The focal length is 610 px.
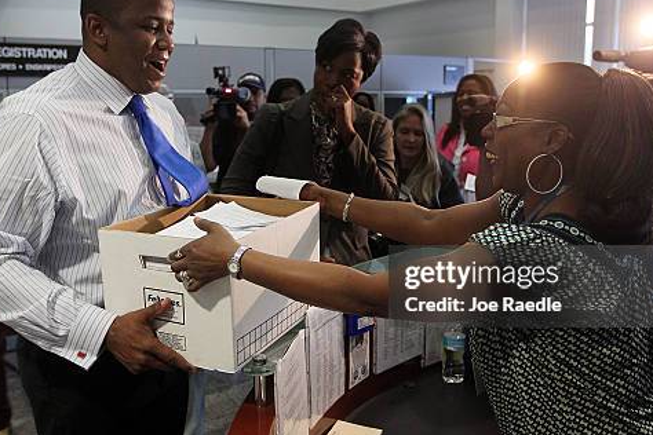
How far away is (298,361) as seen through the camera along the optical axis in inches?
46.7

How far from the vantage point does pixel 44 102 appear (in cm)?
118

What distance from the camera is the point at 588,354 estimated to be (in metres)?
0.94

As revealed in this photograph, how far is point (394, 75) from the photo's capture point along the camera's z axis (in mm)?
5926

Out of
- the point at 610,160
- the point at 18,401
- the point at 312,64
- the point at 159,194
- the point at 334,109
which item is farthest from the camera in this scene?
the point at 312,64

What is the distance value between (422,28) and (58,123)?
707 cm

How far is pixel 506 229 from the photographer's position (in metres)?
0.96

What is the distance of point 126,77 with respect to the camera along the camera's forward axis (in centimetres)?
126

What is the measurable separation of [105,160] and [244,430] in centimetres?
61

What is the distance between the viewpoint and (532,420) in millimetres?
983

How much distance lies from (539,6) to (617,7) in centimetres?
83

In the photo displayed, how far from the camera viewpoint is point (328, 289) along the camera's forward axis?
3.32ft

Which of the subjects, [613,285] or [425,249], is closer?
[613,285]

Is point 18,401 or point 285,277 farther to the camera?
point 18,401

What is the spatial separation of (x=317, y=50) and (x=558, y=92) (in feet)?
3.20

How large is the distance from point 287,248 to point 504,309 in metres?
0.40

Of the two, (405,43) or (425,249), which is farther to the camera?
(405,43)

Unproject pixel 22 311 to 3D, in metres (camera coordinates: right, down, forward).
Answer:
(-0.56, 0.17, 1.12)

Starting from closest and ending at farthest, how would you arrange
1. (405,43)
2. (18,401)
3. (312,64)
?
(18,401) → (312,64) → (405,43)

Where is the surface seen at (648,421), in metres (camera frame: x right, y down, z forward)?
(0.49, 0.31, 0.96)

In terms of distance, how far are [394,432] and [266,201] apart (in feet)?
1.85

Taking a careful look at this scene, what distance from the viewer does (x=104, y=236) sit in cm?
103

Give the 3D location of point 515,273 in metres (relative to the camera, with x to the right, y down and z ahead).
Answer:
(0.29, 0.08, 0.94)
